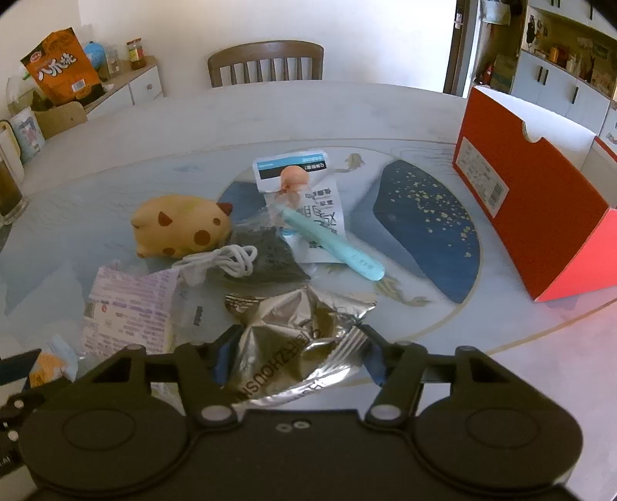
> So is the crumpled silver foil packet at (297, 335) further from the camera than 16cm, would you say? Write 1 for yes and 0 for no.
0
> Quick one: the surface at (436, 279) or the surface at (69, 199), which is farther out from the camera?
The surface at (69, 199) is the more distant one.
> how far is the surface at (270, 134) from the spotted pig toy at (181, 226) in real life
Roughly 22.1cm.
> Distance from camera to the surface at (391, 340): does it exceed 10cm? Write 1 for yes and 0 for no.
1
> distance camera the spotted pig toy at (181, 226)
Close to 18.7cm.
> For my depth test, please say which of the surface at (235, 89) and the red box at (528, 216) is the farther object.
The more distant is the surface at (235, 89).
